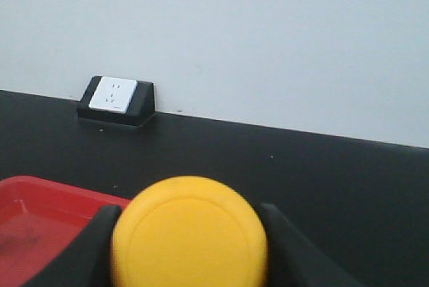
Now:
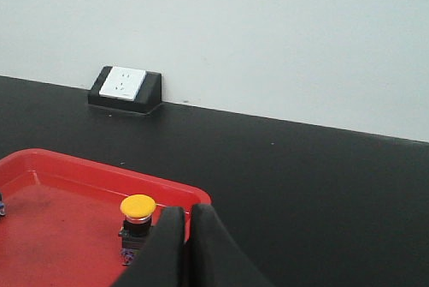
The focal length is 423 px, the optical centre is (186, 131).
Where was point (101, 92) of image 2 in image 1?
[90, 105]
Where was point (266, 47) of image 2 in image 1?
[261, 54]
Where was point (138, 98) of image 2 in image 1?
[129, 110]
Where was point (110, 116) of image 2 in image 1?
[101, 130]
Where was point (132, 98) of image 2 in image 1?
[124, 111]
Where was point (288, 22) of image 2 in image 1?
[284, 28]
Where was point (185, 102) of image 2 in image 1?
[179, 112]
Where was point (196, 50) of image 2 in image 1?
[188, 58]
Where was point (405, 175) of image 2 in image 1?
[411, 188]
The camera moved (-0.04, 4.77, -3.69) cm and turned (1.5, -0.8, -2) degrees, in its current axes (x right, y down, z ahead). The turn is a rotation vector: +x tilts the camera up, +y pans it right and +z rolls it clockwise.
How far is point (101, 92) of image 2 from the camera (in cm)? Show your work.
Match in image 1: (90, 105)
Lens distortion: small
Without the rotation = (90, 105) rotated by (-1.5, 0.8, 2) degrees = (97, 113)
Parallax in y = 113 − 92 = 21 px
Pixels from centre = 113 − 131 = -18 px
Depth = (focal length × move down − pixels from centre × move ahead) / parallax = (423 × 4.77 − (-18) × (-3.69)) / 21 = (2017.71 − 66.42) / 21 = 1951.29 / 21 = 92.9 cm
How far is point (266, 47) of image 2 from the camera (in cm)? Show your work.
Match in image 1: (261, 54)
Lens distortion: small
Without the rotation = (261, 54) rotated by (-1.5, 0.8, 2) degrees = (269, 68)
Parallax in y = 68 − 47 = 21 px
Pixels from centre = 68 − 131 = -63 px
Depth = (focal length × move down − pixels from centre × move ahead) / parallax = (423 × 4.77 − (-63) × (-3.69)) / 21 = (2017.71 − 232.47) / 21 = 1785.24 / 21 = 85.0 cm
